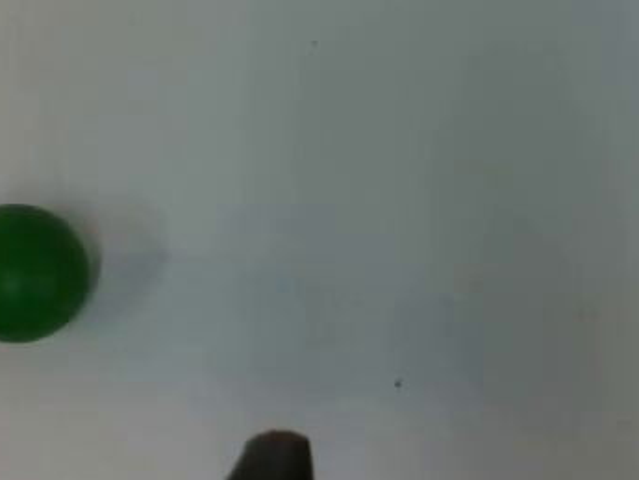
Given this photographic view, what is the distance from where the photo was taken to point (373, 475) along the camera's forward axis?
1.194 feet

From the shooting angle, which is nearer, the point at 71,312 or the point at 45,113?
the point at 71,312

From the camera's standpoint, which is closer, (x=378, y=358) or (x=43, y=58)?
(x=378, y=358)

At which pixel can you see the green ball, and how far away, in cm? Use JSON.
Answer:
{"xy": [15, 271], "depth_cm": 35.2}

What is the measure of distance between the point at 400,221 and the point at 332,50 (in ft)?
0.223

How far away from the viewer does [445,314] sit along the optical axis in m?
0.375

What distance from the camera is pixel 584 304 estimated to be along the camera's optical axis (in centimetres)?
37.3

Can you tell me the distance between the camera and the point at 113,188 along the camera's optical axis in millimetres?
394

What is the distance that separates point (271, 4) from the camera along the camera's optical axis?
1.339ft

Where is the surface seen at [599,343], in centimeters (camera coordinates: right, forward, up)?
(9.2, 37.0, -3.4)

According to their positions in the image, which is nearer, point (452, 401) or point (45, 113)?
point (452, 401)

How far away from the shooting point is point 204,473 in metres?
0.368

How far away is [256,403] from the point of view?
14.66 inches

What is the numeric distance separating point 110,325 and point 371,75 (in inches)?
4.93

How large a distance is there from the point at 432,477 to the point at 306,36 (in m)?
0.160

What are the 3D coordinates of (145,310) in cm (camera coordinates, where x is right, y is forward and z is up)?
(-5.8, 38.3, -2.4)

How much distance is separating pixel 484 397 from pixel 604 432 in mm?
40

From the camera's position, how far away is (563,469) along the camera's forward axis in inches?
14.19
